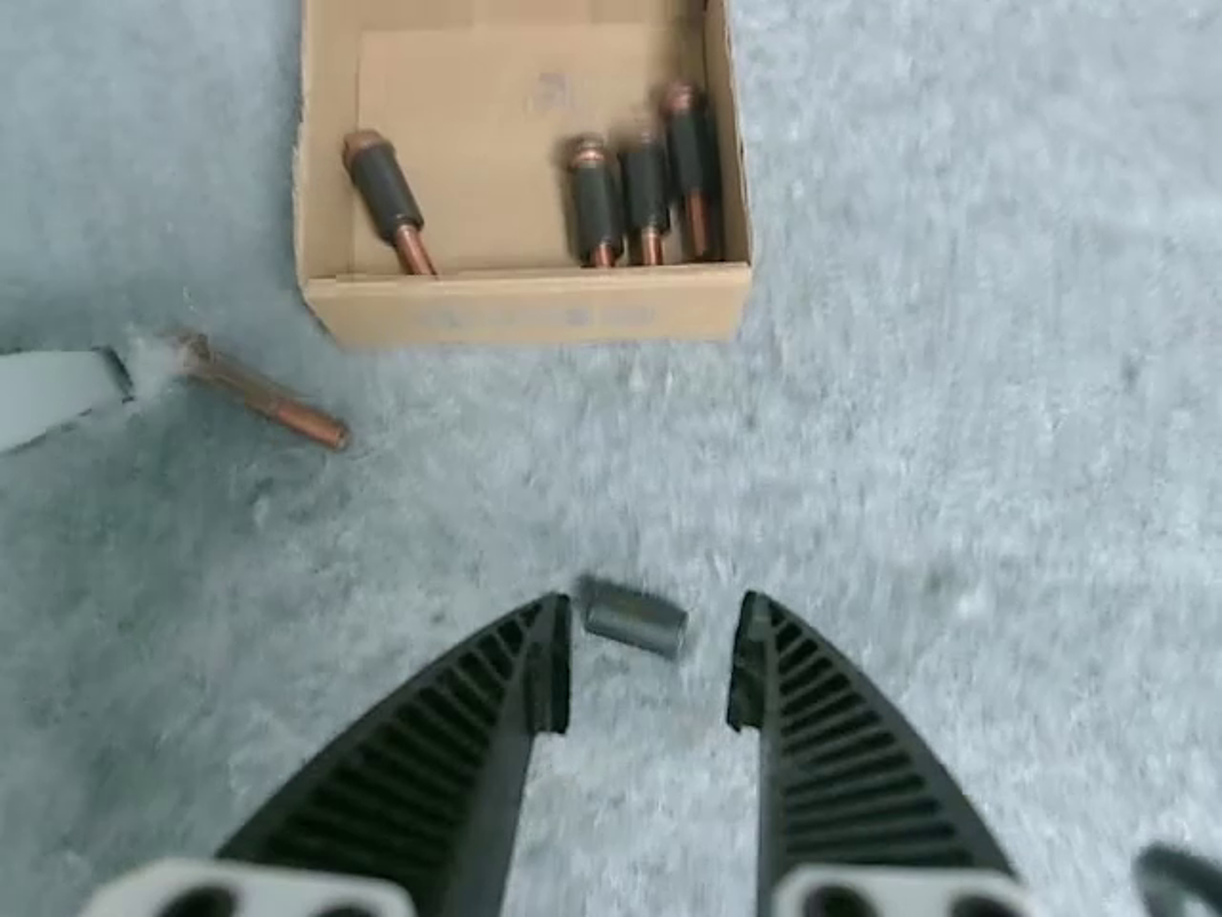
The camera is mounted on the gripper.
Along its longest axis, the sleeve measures 4.2 centimetres.
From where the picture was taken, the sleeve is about 29.7 centimetres away.
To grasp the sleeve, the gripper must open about 1.9 centimetres.
